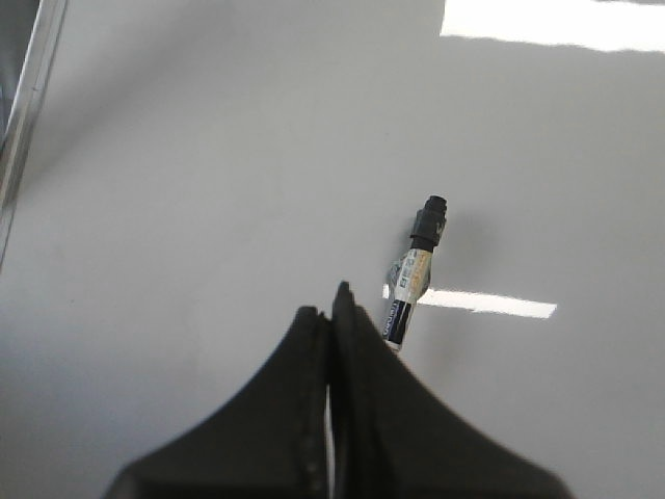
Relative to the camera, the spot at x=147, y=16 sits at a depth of 16.4 inches.
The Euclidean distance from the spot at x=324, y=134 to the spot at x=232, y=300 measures 5.7 inches.
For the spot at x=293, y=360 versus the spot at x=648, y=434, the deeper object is the spot at x=648, y=434.
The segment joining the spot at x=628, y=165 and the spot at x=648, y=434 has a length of 7.6 inches.
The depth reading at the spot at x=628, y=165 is 15.3 inches.
